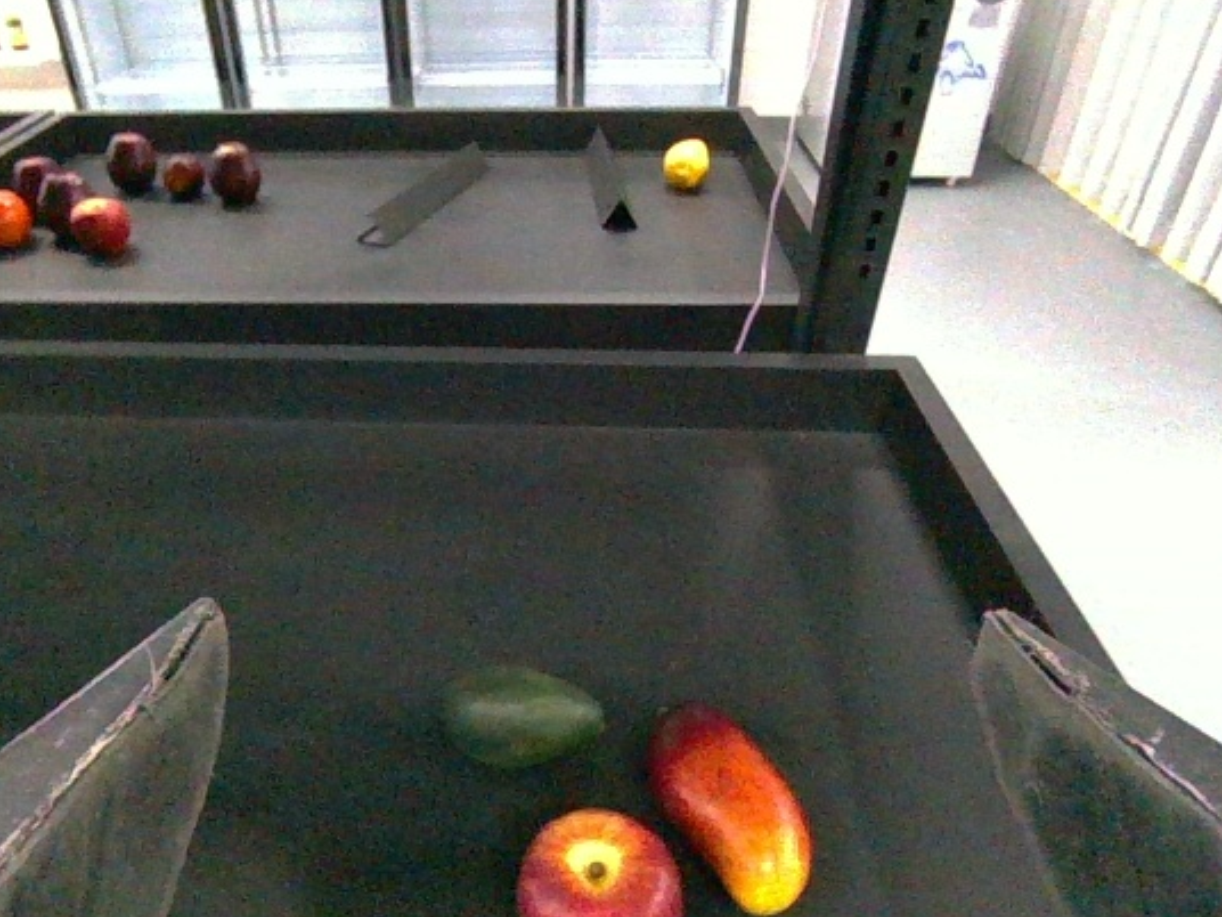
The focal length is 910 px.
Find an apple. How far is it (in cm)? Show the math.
Position in the image: (600, 895)
Opposite edges: (518, 889), (680, 889)
Span in the image = 680 - 518 = 162 px
True span ≈ 7.7 cm
Depth = focal length × true span / span in the image = 910 × 7.7 / 162 = 43.3 cm
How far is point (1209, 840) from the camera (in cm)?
6.9
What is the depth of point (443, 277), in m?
1.13
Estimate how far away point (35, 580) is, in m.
0.69
